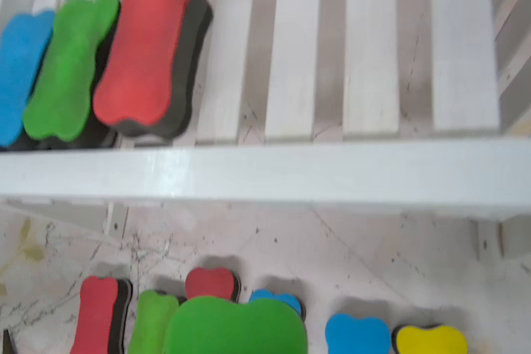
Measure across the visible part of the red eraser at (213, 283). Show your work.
Real span ≈ 4.2 cm
Edges: (185, 283), (239, 284)
Span in pixels = √((239 - 185)² + (284 - 283)²) = 54 px
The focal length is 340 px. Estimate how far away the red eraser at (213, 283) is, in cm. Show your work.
Distance from the camera = focal length × real span / span in pixels = 340 × 4.2 / 54 = 26.4 cm
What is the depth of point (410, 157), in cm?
10.7
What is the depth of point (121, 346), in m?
0.28
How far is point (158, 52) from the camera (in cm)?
13.7
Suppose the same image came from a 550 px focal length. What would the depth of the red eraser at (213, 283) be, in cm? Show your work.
Distance from the camera = focal length × real span / span in pixels = 550 × 4.2 / 54 = 42.8 cm
